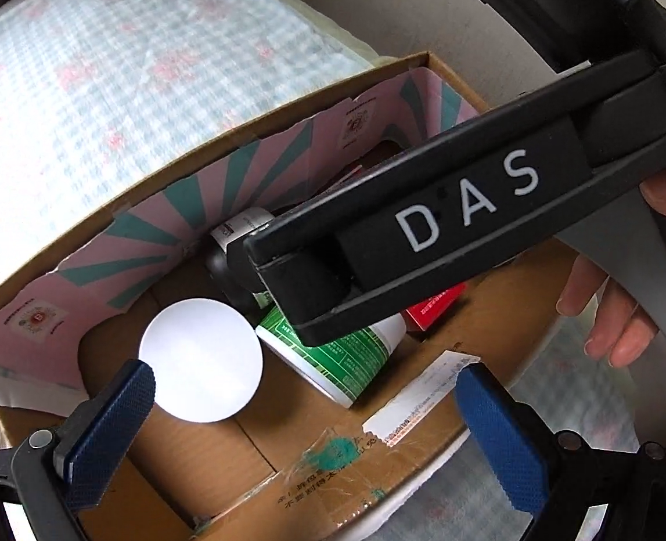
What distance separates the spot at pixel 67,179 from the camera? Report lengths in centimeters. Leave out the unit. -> 22.3
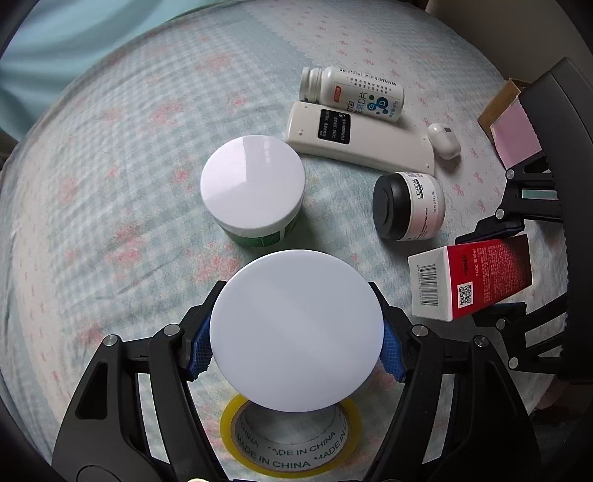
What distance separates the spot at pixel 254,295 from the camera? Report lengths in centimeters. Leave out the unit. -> 8.2
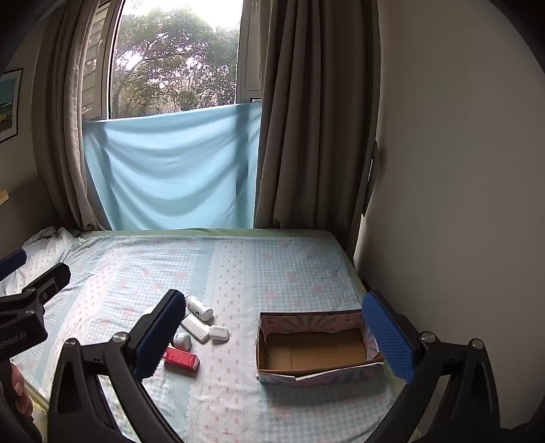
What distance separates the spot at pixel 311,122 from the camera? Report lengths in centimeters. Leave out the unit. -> 83.2
